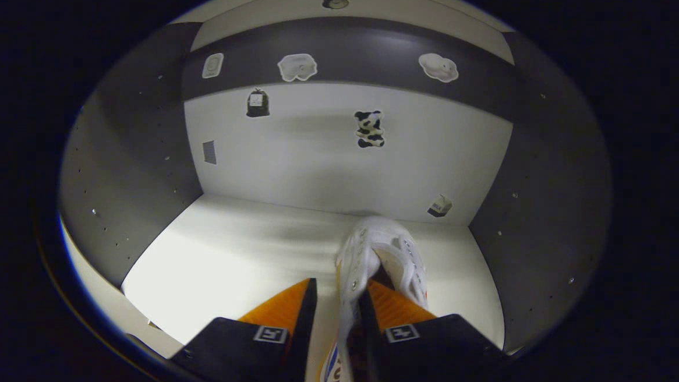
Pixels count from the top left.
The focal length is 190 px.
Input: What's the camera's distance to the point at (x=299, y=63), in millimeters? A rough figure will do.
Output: 161
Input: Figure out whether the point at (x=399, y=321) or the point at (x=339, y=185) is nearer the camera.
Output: point at (x=399, y=321)
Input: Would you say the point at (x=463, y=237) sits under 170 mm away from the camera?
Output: No.
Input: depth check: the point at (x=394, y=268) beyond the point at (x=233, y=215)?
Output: No.
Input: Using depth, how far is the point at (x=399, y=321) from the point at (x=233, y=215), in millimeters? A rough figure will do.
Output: 271
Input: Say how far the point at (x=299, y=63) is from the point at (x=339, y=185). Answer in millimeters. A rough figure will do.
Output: 188
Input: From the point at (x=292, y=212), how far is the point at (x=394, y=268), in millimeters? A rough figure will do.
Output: 186
